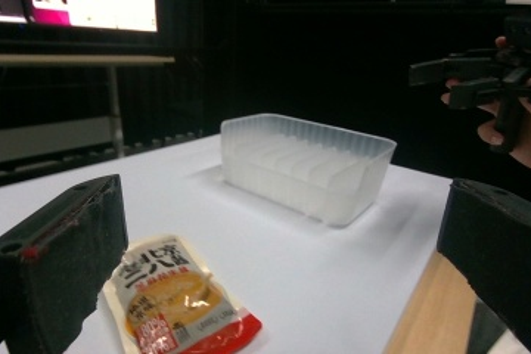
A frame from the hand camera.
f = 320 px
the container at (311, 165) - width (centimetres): 23.6
